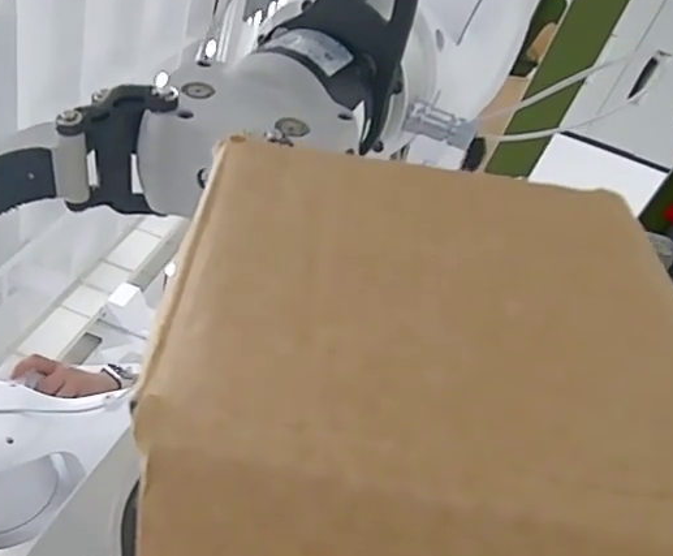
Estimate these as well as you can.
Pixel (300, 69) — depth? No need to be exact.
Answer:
25 cm
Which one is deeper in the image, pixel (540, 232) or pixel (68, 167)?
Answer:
Pixel (68, 167)
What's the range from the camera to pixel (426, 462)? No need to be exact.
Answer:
7 cm
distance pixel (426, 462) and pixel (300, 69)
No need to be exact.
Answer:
20 cm
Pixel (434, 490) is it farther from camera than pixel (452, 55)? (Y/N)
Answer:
N
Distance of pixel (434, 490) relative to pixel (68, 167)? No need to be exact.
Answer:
19 cm
